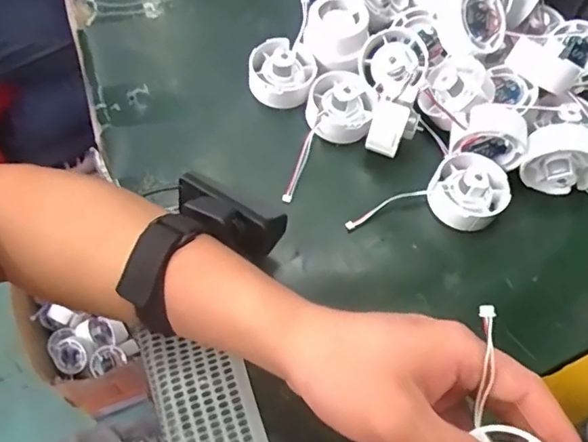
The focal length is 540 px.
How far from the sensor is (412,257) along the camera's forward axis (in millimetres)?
391

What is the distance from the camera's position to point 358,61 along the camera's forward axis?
0.45m

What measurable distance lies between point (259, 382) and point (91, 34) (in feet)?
1.10

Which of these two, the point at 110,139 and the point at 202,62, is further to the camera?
the point at 202,62

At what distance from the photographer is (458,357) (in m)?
0.24

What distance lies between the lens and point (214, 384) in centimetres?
32.5

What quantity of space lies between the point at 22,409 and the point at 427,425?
1.09 meters

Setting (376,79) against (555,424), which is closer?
(555,424)

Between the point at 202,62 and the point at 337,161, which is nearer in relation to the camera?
the point at 337,161

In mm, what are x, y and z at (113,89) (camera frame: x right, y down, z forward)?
(-148, -107, 443)

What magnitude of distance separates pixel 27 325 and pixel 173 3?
0.64 meters

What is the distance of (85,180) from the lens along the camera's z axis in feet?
1.11

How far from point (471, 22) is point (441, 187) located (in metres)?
0.13

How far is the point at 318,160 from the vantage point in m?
0.42

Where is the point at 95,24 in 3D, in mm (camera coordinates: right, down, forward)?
(-175, -174, 478)

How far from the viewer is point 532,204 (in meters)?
0.42

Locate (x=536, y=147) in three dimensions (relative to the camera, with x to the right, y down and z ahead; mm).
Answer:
(178, -54, 397)

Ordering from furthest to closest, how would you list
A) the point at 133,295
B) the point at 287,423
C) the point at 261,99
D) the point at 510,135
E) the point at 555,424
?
1. the point at 261,99
2. the point at 510,135
3. the point at 287,423
4. the point at 133,295
5. the point at 555,424

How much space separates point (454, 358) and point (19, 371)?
3.558ft

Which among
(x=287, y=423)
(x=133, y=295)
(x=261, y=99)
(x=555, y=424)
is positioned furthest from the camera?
(x=261, y=99)

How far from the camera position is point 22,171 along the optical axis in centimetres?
35.2

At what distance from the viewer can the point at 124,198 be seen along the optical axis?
33.5 centimetres

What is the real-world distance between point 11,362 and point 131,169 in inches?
34.93
